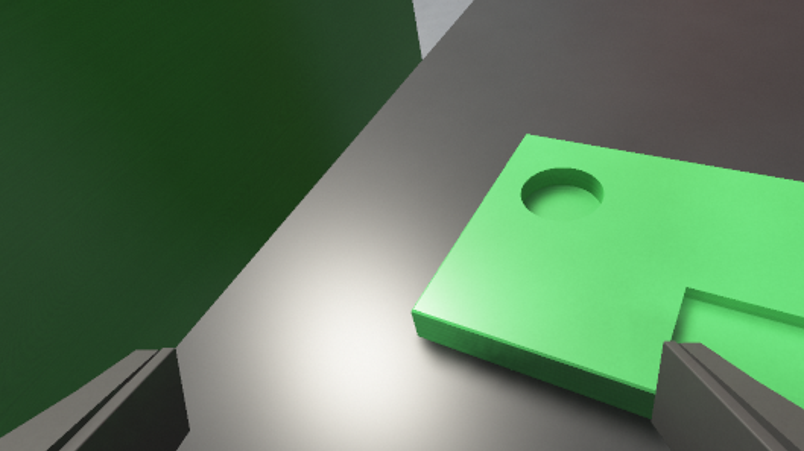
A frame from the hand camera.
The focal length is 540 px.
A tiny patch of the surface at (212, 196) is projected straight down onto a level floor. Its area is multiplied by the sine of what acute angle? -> Roughly 0 degrees.
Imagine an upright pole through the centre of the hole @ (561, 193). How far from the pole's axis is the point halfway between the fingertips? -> Roughly 3.0 in.
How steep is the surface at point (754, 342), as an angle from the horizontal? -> Roughly 0 degrees.
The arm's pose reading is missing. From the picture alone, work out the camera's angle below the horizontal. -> Roughly 42 degrees.
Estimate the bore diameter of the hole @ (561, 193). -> Roughly 0.9 in.
